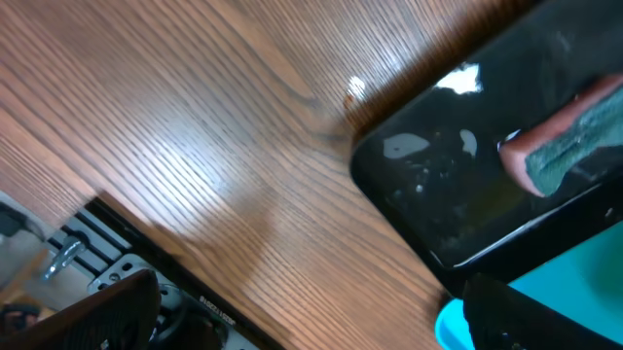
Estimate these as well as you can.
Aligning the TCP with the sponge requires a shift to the right.
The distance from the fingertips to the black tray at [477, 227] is 250 millimeters.
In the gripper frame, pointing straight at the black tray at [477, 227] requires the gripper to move down.
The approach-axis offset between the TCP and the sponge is 151 millimeters.
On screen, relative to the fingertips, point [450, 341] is lower.
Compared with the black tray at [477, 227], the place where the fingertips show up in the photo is lower.
